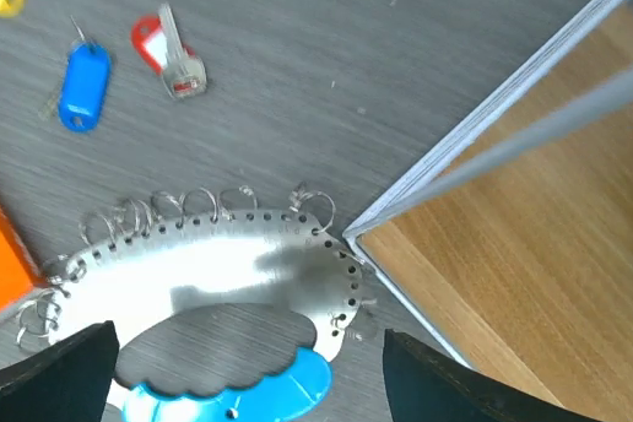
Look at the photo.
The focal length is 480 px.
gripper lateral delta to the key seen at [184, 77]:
Left by 3.7 cm.
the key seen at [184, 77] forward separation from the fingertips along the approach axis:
17.0 cm.
